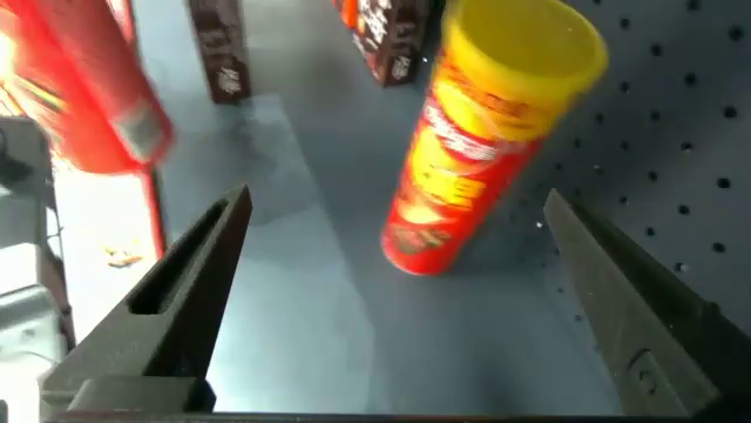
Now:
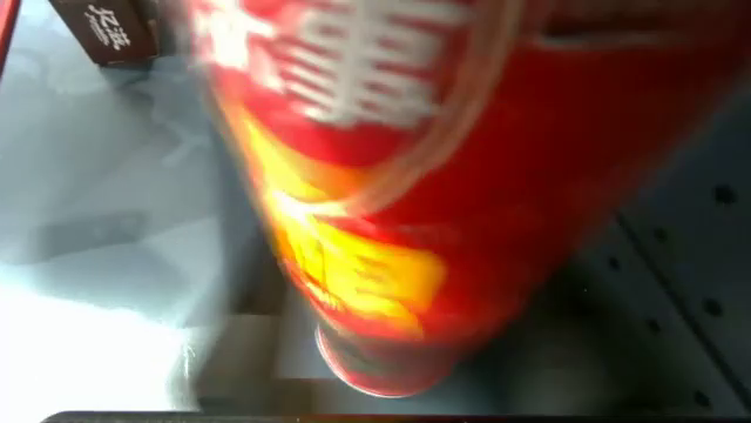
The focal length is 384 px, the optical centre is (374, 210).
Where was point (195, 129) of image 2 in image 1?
[285, 144]
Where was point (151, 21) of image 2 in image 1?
[248, 75]
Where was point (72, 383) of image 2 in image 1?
[254, 282]
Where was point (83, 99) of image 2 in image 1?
[208, 124]
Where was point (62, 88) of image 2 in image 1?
[191, 118]
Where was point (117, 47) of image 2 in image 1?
[229, 92]
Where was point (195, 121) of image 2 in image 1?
[284, 138]
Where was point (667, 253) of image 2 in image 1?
[545, 192]
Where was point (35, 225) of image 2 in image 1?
[204, 201]
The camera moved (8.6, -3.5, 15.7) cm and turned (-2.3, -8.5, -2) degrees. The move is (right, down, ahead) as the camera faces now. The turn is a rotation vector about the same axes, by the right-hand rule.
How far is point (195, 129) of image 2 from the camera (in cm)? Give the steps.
Same point in image 1: (285, 144)
Lens distortion: small
With the camera's turn undone = (285, 144) rotated by (2.3, 8.5, 2) degrees = (346, 128)
Parallax in x = 346 - 195 = 151 px
Pixels from centre = 346 - 374 = -28 px
Depth = (focal length * move right - pixels from centre * move ahead) / parallax = (384 * 8.6 - (-28) * 15.7) / 151 = (3302.4 - (-439.6)) / 151 = 3742 / 151 = 24.8 cm
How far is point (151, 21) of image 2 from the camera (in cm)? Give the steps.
Same point in image 1: (248, 75)
Lens distortion: small
With the camera's turn undone = (248, 75) rotated by (2.3, 8.5, 2) degrees = (312, 59)
Parallax in x = 312 - 151 = 161 px
Pixels from centre = 312 - 374 = -62 px
Depth = (focal length * move right - pixels from centre * move ahead) / parallax = (384 * 8.6 - (-62) * 15.7) / 161 = (3302.4 - (-973.4)) / 161 = 4275.8 / 161 = 26.6 cm
